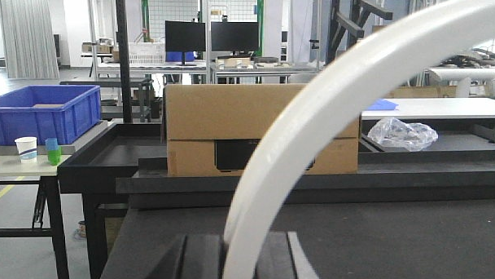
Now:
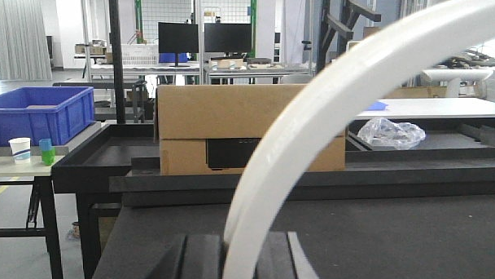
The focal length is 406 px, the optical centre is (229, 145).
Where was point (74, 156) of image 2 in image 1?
[80, 155]
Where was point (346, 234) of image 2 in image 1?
[360, 239]
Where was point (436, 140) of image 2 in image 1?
[449, 141]
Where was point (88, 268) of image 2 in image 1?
[94, 269]
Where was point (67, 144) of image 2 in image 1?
[73, 144]
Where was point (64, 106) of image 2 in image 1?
[71, 105]
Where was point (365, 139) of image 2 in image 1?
[375, 140]
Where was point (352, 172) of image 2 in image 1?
[364, 174]
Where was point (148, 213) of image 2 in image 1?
[155, 215]
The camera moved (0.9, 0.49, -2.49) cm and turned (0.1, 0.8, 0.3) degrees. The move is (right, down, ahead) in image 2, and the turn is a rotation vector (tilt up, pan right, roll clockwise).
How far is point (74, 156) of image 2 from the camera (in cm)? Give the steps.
Match in image 1: (80, 155)
Lens distortion: small
Corrected for the turn = (80, 155) rotated by (-0.1, -0.8, -0.3) degrees = (74, 157)
Parallax in y = 157 - 156 = 1 px, too small to triangulate
Depth by eye ≈ 140.1 cm
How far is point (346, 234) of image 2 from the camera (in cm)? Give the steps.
Match in image 1: (360, 239)
Lens distortion: small
Corrected for the turn = (360, 239) rotated by (-0.1, -0.8, -0.3) degrees = (354, 239)
Parallax in x = 354 - 346 = 8 px, too small to triangulate
Depth by eye ≈ 84.0 cm
